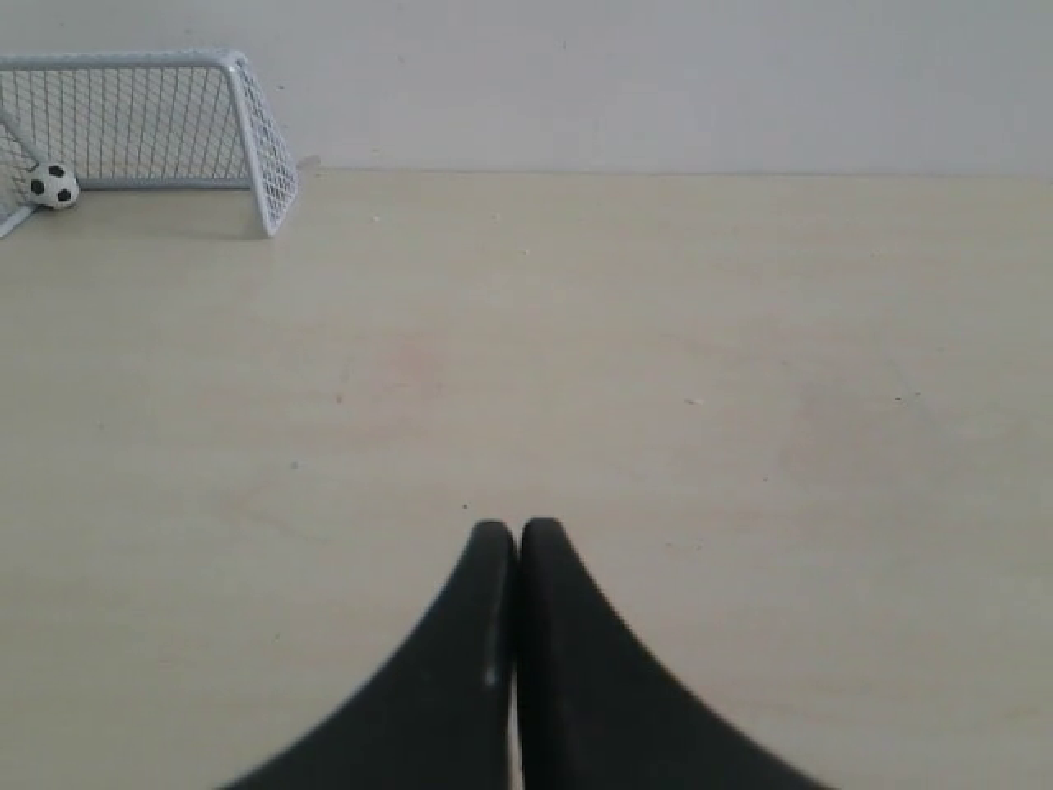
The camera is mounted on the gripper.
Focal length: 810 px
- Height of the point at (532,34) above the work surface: 11.0cm.
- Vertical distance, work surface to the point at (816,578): 0.0cm.
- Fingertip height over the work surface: 17.4cm.
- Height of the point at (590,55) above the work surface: 9.5cm.
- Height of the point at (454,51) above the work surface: 9.7cm.
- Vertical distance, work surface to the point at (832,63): 8.8cm.
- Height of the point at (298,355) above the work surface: 0.0cm.
